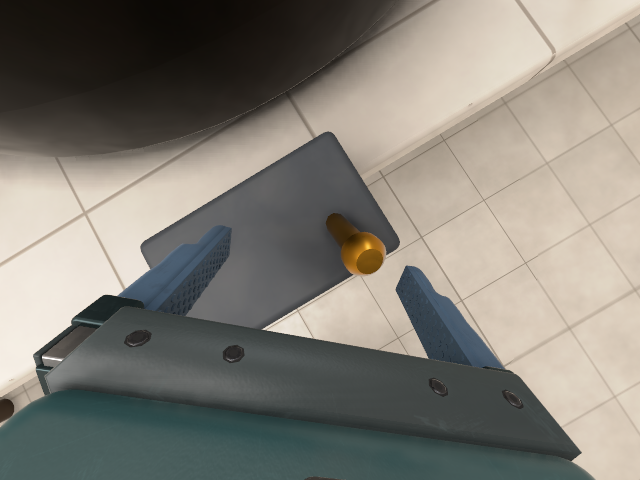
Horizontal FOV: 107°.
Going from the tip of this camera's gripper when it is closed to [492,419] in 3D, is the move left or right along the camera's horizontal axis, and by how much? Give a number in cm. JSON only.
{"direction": "right", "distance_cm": 4.1}

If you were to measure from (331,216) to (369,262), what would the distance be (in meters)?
0.071

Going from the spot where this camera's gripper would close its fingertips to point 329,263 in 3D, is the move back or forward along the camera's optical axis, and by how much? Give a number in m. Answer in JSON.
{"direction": "forward", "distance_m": 0.045}

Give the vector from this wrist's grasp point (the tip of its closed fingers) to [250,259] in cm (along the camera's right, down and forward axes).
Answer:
(-5.7, 0.3, 4.8)

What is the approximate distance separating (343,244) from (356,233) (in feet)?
0.033

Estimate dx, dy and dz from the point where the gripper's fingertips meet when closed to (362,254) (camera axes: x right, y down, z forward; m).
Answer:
(0.024, -0.005, -0.020)

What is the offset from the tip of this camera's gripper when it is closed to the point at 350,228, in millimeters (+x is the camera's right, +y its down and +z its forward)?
(22, -21, 10)

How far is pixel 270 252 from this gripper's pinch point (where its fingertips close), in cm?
6.2

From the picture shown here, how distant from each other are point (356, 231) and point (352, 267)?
0.098 feet

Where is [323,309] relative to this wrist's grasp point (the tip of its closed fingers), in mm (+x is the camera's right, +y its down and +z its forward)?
(15, 277, 841)

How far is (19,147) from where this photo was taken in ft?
0.772

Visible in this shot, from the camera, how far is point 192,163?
302 mm

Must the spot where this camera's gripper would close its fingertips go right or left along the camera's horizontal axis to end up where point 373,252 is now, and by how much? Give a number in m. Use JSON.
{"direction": "right", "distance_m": 0.031}

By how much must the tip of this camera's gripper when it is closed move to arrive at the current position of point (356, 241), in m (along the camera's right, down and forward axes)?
(0.021, -0.012, -0.018)

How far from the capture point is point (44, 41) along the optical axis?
0.127m

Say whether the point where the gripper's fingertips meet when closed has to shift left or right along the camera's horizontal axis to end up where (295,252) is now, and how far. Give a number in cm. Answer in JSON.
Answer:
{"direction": "left", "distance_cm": 2.0}

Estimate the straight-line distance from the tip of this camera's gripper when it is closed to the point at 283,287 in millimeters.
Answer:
60

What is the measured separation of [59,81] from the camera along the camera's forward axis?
0.153 metres

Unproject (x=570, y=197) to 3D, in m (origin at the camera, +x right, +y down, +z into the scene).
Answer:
(1.021, -0.173, 0.971)

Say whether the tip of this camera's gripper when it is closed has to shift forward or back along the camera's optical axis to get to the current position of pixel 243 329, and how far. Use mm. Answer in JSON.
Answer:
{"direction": "back", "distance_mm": 91}
